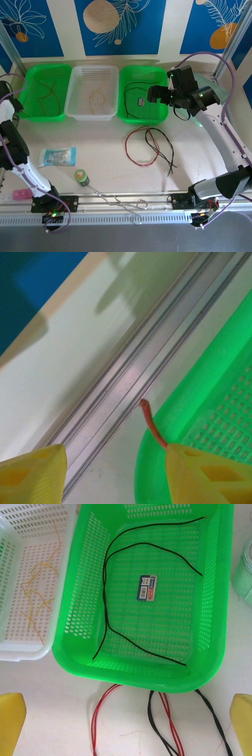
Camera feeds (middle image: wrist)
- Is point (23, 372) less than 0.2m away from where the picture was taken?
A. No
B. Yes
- B.
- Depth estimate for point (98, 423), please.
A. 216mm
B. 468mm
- A.
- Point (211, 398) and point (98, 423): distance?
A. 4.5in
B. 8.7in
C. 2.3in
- A.
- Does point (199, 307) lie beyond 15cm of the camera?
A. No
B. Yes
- B.
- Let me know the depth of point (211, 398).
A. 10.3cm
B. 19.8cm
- B.
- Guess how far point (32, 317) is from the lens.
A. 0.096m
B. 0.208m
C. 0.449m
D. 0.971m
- A.
